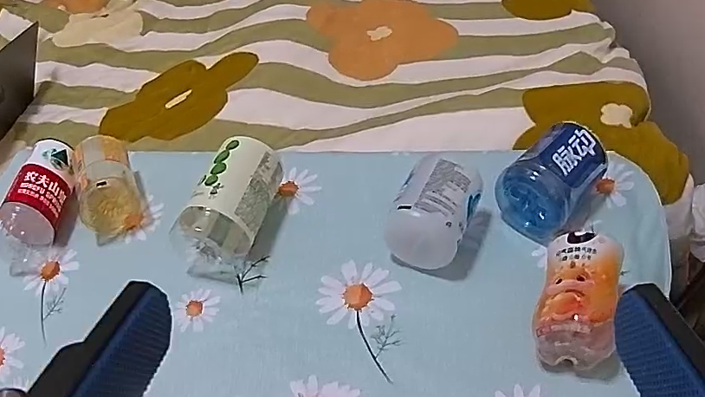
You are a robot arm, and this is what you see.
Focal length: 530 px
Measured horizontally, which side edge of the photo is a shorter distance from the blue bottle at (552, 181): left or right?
right

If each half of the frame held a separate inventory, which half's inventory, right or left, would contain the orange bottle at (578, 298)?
right

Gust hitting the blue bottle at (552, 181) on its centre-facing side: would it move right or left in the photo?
right

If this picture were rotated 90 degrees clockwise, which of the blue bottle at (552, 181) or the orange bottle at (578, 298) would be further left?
the orange bottle

